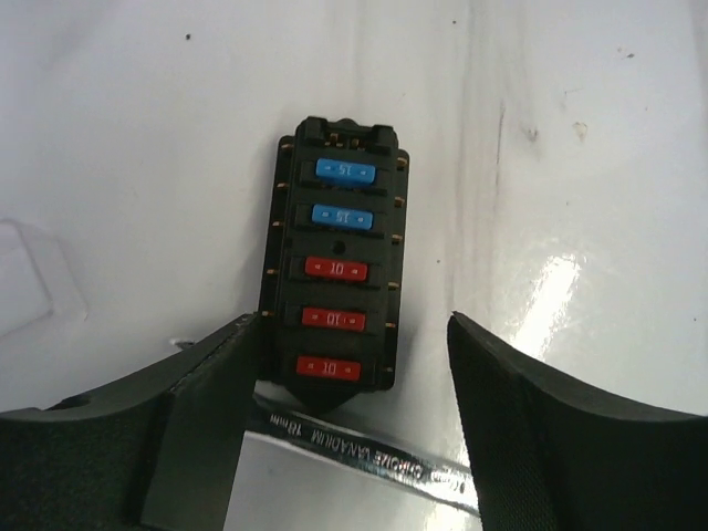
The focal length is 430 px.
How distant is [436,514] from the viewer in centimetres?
16.0

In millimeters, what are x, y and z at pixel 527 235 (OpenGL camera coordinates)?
(73, 14, -182)

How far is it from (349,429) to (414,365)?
35 mm

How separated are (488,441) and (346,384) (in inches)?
1.83

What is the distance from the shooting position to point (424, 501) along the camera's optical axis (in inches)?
6.32

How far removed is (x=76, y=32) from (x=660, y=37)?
262 millimetres

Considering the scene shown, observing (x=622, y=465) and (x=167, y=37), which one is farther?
(x=167, y=37)

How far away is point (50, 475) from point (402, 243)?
12.9 centimetres

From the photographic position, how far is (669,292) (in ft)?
0.605

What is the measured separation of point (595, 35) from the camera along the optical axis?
20.1 cm

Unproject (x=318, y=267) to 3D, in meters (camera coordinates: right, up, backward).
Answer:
(-0.011, 0.000, -0.136)

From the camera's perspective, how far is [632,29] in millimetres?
203

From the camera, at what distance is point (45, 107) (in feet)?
0.557

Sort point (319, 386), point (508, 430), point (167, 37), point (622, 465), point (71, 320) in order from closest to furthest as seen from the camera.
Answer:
point (622, 465) < point (508, 430) < point (319, 386) < point (71, 320) < point (167, 37)

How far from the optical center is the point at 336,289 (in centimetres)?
14.1

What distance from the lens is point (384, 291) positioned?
14.4 centimetres

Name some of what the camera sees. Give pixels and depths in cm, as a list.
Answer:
- silver open-ended wrench [365, 456]: 15.7 cm

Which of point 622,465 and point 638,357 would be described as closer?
point 622,465
